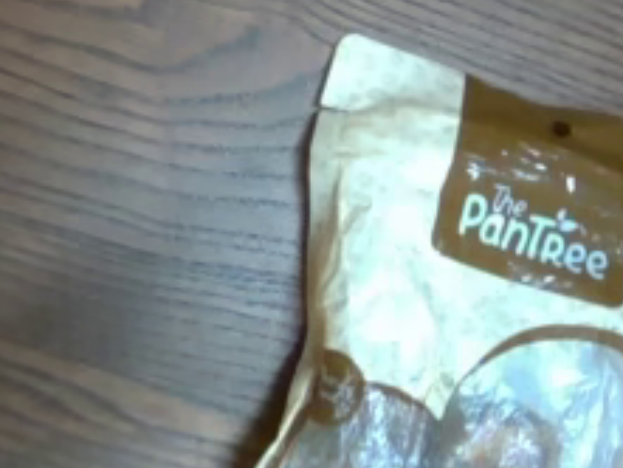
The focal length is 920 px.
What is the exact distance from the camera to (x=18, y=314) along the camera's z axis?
283 mm

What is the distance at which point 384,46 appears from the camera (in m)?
0.31

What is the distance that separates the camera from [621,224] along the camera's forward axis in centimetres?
31.1

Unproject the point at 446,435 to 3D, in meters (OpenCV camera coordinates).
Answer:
(0.040, 0.062, 0.288)

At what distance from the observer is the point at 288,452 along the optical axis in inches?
11.13

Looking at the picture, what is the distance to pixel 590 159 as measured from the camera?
311mm

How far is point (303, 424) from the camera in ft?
0.93

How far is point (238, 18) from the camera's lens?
29.9 cm

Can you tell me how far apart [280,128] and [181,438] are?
0.351 ft

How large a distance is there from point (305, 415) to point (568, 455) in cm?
8.4

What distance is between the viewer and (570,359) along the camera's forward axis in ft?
0.99

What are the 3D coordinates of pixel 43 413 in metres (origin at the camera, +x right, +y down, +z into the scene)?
(-0.087, 0.058, 0.286)

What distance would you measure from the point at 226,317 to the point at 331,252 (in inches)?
1.64

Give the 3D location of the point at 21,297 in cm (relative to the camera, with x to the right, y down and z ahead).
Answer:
(-9.3, 2.0, 28.3)

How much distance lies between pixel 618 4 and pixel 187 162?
157 mm

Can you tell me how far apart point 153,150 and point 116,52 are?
0.03 meters

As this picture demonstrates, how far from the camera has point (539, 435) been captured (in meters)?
0.30

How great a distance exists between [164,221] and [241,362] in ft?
0.17
